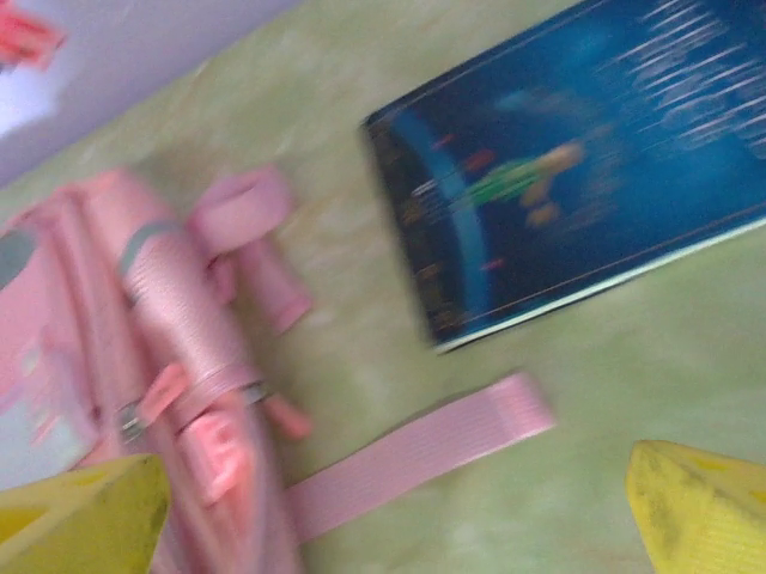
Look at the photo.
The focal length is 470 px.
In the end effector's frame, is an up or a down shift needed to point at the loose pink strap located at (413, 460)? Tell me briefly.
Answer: The gripper should go down.
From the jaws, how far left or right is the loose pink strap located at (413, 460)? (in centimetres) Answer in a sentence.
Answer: Laterally, the loose pink strap located at (413, 460) lies away from the gripper tips by 1 centimetre right.
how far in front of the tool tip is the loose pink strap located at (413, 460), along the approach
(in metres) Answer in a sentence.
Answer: The remaining forward travel before the fingers are even with the loose pink strap located at (413, 460) is 0.09 metres.
